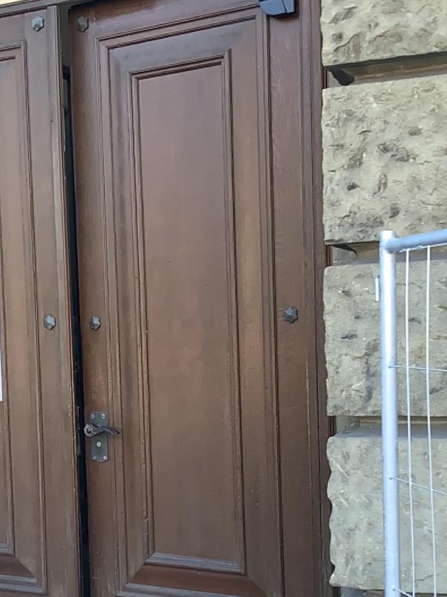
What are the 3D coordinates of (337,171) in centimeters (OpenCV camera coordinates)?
(33, -36, 274)

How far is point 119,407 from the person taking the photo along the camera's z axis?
13.4 ft

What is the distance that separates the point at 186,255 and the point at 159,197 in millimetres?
274

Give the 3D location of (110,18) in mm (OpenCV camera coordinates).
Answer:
(-474, -1168, 4071)

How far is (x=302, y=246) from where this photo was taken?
3.64 meters

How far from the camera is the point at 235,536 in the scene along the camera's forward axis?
12.4ft

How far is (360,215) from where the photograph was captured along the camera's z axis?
2.70 meters

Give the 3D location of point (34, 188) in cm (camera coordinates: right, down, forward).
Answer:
(-82, -47, 417)

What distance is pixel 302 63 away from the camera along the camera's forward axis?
12.0 feet

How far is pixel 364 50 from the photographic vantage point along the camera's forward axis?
2.73m

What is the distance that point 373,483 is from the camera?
2.72 m

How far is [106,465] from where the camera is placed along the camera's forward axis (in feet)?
13.4

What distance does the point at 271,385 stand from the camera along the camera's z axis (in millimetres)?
3709
